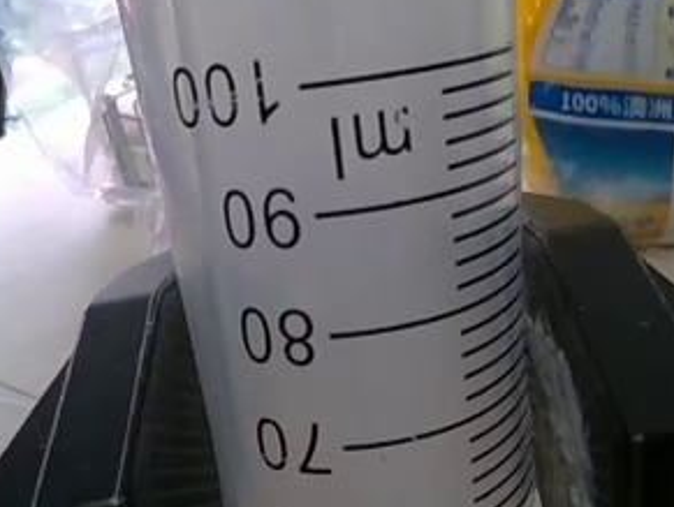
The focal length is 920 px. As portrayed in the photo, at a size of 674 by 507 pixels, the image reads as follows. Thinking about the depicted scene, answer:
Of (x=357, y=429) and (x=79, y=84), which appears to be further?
(x=79, y=84)

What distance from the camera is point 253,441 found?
79mm

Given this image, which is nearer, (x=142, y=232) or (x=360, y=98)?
(x=360, y=98)

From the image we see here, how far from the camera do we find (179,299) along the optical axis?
8.3 centimetres

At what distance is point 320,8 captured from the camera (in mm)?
66

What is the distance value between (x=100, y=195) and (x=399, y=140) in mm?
503

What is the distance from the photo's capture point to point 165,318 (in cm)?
8.0

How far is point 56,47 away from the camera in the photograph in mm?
559

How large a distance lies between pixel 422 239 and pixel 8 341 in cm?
41.1

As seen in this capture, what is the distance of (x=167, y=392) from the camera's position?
0.242 ft

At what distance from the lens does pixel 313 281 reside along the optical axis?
7.2 cm

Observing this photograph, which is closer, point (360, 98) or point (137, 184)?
point (360, 98)

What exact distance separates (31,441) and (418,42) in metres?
0.042

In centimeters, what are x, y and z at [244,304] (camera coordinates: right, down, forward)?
(-0.8, 0.4, 7.4)

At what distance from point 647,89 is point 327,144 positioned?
0.313m

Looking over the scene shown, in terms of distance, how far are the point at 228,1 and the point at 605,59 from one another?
316 millimetres

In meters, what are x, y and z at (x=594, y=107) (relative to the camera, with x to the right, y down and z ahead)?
(0.101, -0.058, 0.365)

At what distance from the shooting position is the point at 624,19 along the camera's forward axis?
0.349 m

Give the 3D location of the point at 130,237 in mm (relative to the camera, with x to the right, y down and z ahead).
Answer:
(-120, -9, 525)

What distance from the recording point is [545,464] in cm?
8.3
